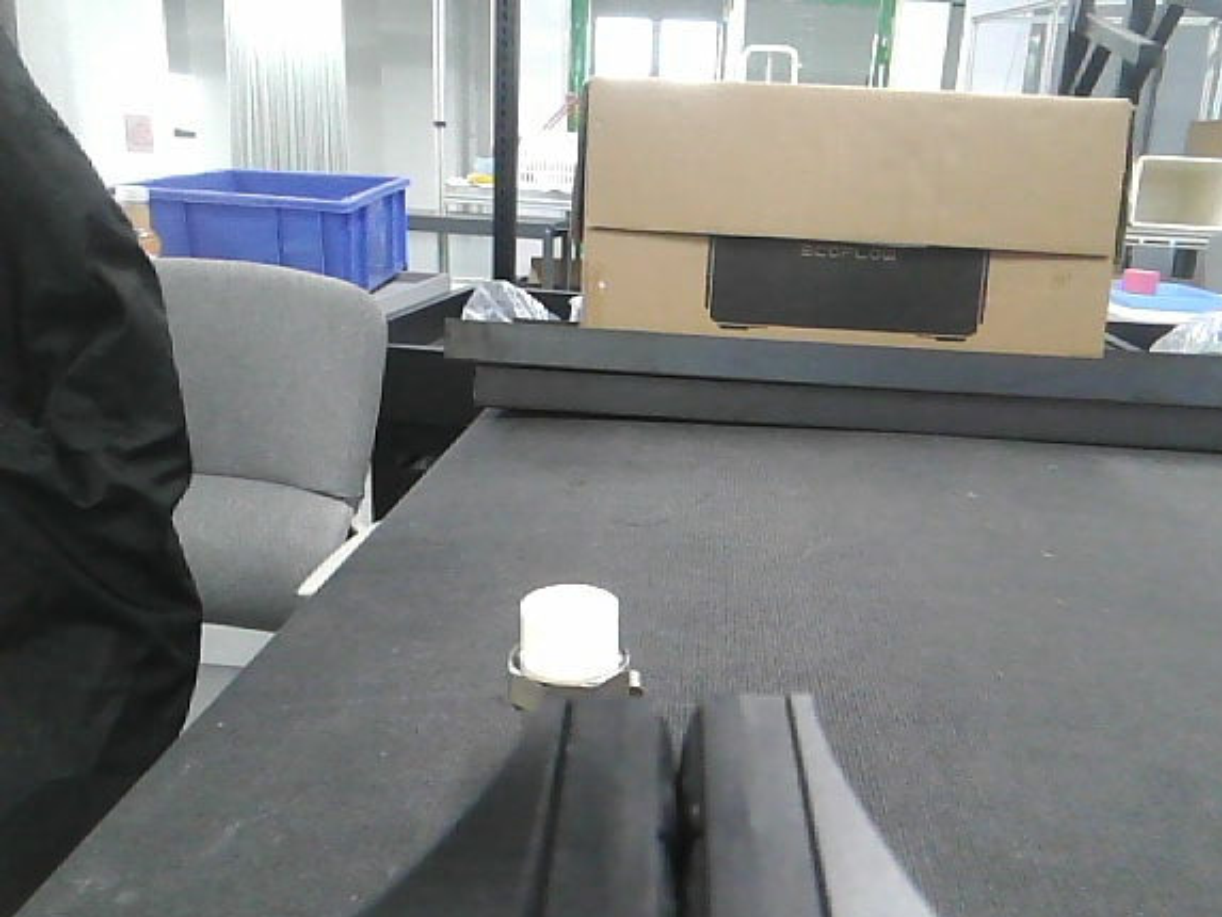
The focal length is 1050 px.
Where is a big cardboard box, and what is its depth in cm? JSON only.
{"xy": [764, 212], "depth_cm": 86.5}
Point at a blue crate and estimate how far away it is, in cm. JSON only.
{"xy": [338, 224], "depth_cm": 130.5}
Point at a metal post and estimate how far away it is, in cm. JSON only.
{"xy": [515, 73], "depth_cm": 182.4}
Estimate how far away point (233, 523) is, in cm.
105.7
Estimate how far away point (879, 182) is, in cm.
86.2
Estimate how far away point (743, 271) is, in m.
0.874
